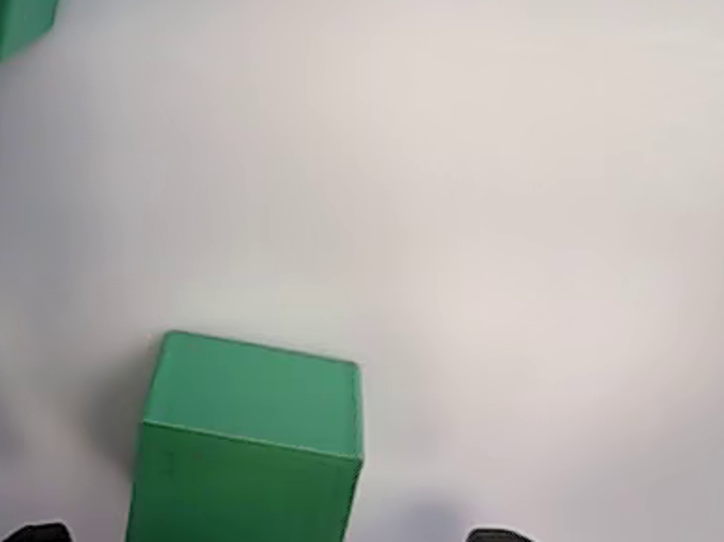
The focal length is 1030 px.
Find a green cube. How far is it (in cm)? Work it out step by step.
Location: (248, 466)
Edge pixels: (137, 464), (350, 499)
Size in the image = √((350 - 137)² + (499 - 464)²) = 216 px
Actual size ≈ 2.0 cm
Depth = focal length · actual size / size in the image = 1030 · 2.0 / 216 = 9.5 cm
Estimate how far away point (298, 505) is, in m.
0.096
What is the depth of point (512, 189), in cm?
10.7
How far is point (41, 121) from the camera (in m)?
0.107
